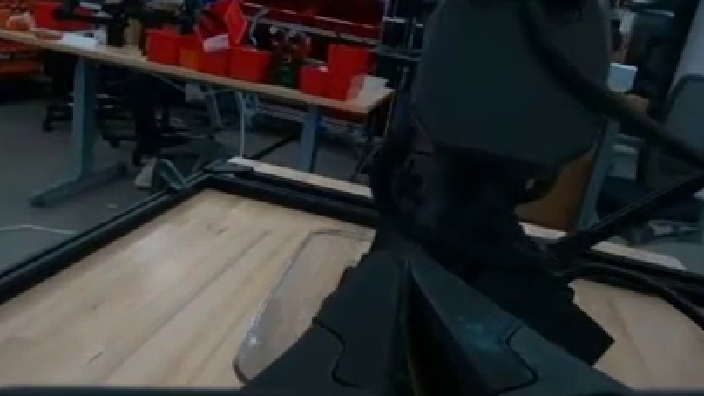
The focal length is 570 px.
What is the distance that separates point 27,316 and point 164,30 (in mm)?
2211

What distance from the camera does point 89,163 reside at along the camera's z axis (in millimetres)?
3046

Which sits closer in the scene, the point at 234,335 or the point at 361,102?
the point at 234,335

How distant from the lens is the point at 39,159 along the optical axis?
3264mm

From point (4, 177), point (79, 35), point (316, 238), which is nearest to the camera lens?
point (316, 238)

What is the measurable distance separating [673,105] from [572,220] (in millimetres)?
891

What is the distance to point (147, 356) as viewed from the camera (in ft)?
1.46

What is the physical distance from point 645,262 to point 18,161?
332.5 cm

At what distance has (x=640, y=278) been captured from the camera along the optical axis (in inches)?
29.23

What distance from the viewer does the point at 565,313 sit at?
0.25 m

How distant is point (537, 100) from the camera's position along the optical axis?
0.17m

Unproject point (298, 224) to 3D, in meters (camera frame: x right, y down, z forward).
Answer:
(-0.072, 0.035, 0.767)

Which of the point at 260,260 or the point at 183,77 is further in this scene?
the point at 183,77

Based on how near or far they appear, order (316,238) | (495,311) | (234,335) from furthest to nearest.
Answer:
(316,238)
(234,335)
(495,311)

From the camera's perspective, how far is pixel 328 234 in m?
0.75

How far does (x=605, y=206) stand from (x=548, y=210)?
39.0 cm

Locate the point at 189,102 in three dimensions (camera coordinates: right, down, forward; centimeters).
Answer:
(-102.5, -60.4, 354.7)

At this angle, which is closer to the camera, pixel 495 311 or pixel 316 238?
pixel 495 311

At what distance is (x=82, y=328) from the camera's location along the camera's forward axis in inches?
18.34

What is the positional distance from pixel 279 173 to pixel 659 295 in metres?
0.59

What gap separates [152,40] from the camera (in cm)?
238.6

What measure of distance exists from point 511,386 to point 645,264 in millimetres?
835

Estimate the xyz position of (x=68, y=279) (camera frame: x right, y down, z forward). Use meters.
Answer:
(-0.266, 0.077, 0.531)
